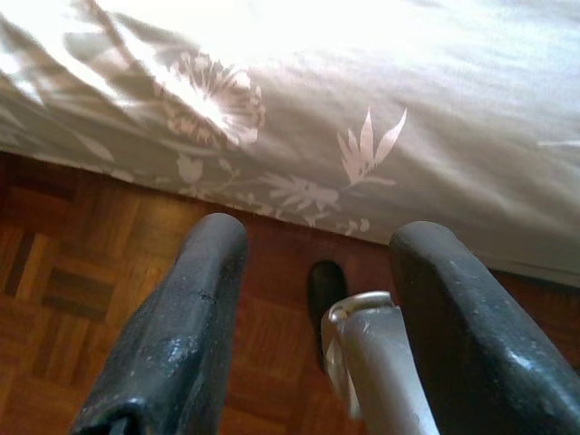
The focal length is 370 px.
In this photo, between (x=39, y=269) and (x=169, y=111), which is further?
(x=39, y=269)

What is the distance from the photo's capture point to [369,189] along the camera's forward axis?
0.295 metres

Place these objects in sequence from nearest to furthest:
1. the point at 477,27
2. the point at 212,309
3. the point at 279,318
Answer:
the point at 212,309
the point at 477,27
the point at 279,318

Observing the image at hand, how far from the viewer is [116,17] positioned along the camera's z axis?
10.41 inches

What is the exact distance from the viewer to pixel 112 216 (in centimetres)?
71.9

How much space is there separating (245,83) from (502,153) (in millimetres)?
189

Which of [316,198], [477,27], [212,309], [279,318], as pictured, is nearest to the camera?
[212,309]

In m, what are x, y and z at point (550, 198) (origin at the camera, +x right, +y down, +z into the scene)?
(0.188, -0.014, 0.260)

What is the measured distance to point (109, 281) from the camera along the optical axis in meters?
0.711

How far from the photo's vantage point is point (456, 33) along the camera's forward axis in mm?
249

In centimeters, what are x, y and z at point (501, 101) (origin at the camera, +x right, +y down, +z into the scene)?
(14.4, -7.9, 24.5)

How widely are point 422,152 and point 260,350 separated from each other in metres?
0.546

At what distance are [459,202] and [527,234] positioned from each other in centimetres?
6.5

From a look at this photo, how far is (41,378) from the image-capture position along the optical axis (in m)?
0.706

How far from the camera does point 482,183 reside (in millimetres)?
265

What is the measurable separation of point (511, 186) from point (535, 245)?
79 millimetres

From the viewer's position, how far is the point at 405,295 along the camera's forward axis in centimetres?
9.6

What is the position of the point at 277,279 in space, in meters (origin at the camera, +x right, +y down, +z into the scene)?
(-0.024, 0.120, 0.698)

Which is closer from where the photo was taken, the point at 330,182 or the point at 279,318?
the point at 330,182

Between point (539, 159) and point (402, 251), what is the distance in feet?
0.708

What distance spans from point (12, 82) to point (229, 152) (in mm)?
181

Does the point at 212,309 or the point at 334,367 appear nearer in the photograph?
the point at 212,309

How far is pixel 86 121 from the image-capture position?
30.7 cm
